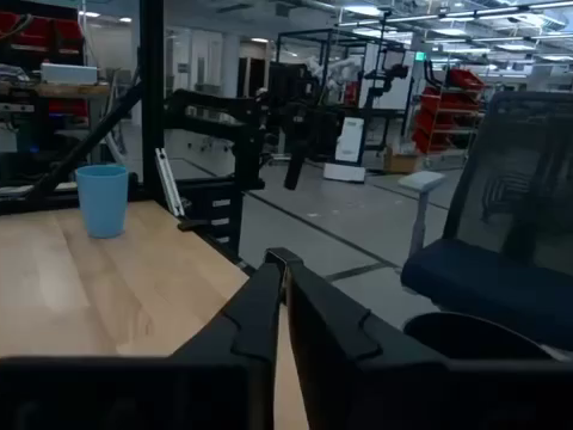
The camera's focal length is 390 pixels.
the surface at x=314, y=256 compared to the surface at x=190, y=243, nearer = The surface at x=190, y=243.
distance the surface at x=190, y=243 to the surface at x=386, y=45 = 4.95 m.
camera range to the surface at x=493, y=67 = 5.24 m.
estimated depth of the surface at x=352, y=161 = 5.27 m.
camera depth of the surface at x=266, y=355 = 0.06 m.
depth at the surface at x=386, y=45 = 4.89 m.
